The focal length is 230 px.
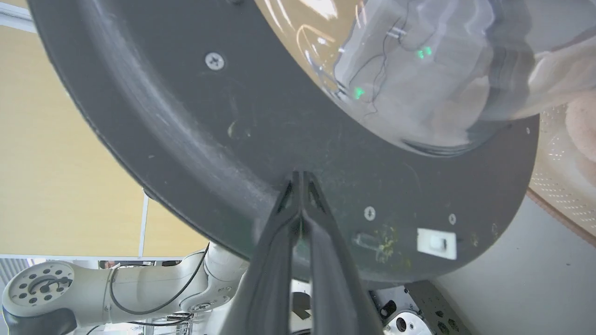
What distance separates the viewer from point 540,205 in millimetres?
307

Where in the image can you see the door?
[223,116]
